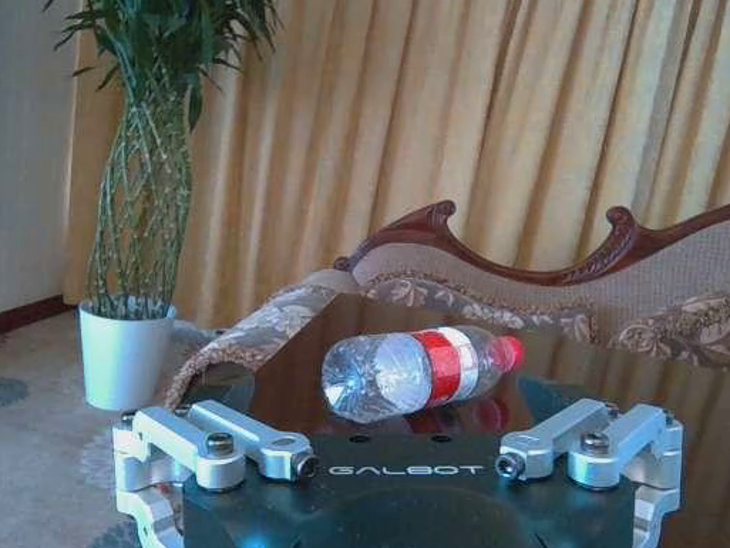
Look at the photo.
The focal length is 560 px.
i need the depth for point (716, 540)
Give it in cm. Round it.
35 centimeters
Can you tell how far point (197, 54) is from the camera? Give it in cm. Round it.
178 centimeters
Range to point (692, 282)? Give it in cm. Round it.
172 centimeters
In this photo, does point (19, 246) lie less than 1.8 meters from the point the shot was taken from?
No
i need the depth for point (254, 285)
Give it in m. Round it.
2.55 meters
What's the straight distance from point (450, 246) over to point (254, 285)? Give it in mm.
1044 millimeters
